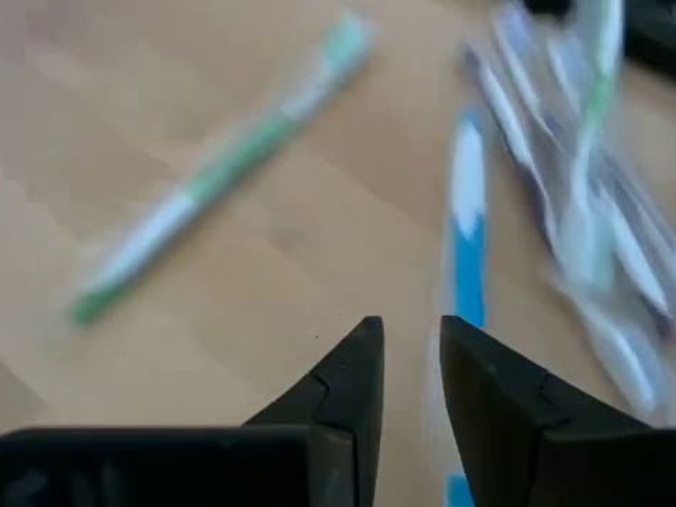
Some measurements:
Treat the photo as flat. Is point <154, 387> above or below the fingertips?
Below.
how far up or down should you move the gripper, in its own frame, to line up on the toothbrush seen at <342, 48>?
73 mm up.
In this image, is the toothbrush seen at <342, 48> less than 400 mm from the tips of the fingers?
Yes.
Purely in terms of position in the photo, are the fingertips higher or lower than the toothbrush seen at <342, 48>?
Lower.
